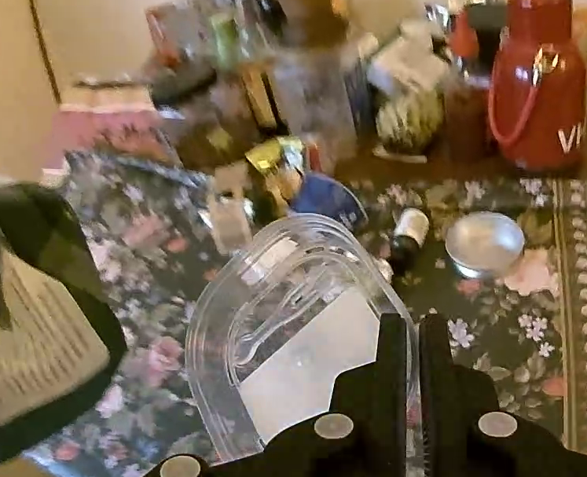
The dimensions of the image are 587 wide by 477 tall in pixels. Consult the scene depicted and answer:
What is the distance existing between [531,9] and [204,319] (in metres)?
0.392

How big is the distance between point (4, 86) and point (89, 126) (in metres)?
0.474

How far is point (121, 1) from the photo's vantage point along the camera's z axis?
907 millimetres

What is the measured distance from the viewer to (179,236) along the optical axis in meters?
0.580

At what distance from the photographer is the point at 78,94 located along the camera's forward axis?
0.753m

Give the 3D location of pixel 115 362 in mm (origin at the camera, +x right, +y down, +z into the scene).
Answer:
(-69, 46, 172)

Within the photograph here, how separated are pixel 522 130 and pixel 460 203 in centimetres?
9.7

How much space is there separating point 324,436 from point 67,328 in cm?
12.6

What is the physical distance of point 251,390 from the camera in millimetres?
151

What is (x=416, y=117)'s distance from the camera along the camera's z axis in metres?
0.531

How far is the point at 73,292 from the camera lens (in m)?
0.171

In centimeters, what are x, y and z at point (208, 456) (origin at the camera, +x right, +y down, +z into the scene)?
(-7.4, 17.1, 35.4)

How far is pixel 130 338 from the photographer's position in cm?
48.0

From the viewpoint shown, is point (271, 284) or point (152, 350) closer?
point (271, 284)

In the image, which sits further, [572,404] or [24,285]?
[572,404]

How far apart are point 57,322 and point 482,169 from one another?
464mm

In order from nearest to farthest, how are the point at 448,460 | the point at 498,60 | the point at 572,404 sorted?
1. the point at 448,460
2. the point at 572,404
3. the point at 498,60

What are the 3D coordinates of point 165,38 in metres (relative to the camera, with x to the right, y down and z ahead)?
(-0.272, -0.387, 0.891)

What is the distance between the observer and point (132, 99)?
28.96 inches

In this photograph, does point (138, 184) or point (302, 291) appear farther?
point (138, 184)

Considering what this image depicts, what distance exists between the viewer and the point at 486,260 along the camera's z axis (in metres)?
0.399

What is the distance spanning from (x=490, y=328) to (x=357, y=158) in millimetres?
298

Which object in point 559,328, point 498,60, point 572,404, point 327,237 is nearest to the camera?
point 327,237
